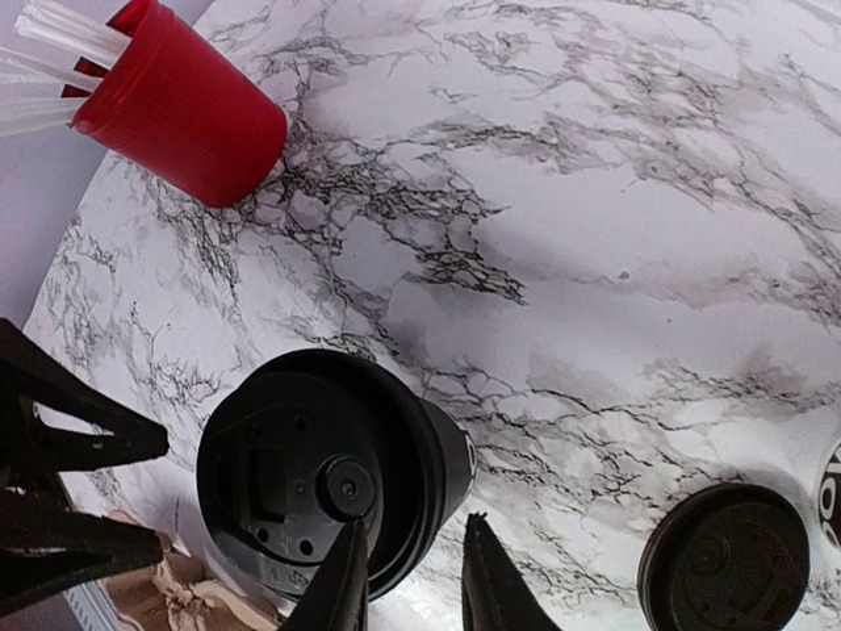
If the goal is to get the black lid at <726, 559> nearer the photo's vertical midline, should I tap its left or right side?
Right
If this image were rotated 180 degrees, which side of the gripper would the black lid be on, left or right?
Left
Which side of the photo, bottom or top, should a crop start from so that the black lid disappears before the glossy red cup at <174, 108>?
Bottom
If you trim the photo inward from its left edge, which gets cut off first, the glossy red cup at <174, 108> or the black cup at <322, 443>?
The glossy red cup
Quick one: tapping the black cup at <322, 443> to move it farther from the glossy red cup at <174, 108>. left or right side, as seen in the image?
Left
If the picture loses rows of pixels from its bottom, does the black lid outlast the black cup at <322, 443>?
No
